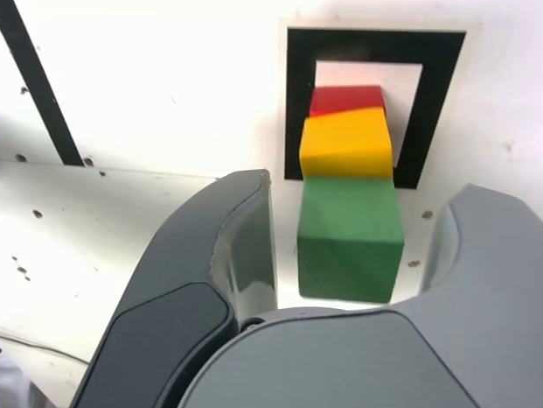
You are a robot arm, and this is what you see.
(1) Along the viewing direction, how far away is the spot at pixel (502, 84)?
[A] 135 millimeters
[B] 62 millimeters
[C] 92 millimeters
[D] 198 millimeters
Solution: D
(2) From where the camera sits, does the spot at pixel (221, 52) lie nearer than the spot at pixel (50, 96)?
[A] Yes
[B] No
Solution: A
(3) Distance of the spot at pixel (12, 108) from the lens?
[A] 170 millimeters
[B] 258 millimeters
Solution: B
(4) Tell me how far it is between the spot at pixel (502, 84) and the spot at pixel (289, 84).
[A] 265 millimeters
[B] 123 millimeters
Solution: B
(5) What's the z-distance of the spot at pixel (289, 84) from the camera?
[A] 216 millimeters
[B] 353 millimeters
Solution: A
